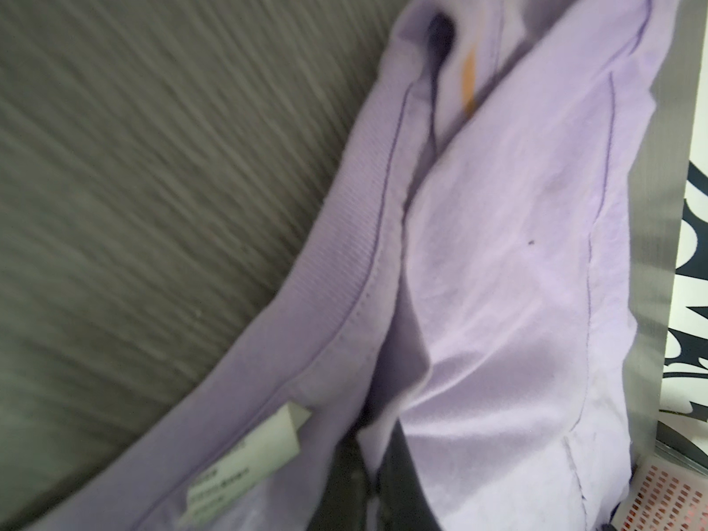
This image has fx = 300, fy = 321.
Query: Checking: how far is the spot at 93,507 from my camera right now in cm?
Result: Around 6.4 cm.
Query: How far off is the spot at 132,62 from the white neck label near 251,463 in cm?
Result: Around 8.0 cm.
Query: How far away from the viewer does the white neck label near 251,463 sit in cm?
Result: Around 7.4 cm.
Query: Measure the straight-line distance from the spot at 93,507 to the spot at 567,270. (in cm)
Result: Around 16.4 cm.
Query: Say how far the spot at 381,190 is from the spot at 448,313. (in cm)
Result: Around 4.5 cm.
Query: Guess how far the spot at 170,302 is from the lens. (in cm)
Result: Around 6.2 cm.
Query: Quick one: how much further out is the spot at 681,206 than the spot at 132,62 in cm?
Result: Around 20.0 cm.
